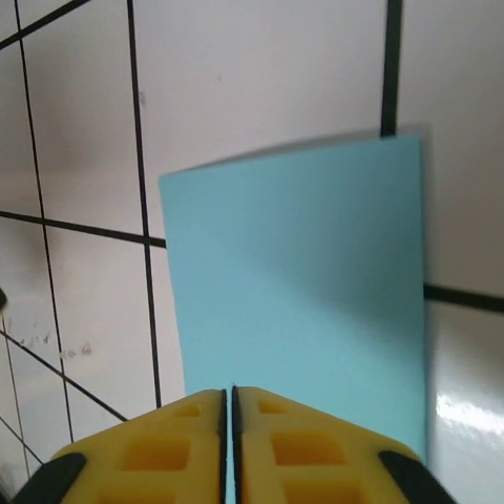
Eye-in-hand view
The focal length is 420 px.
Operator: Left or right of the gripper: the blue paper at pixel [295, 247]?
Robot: right
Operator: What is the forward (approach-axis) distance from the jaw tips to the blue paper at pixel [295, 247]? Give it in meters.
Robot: 0.044
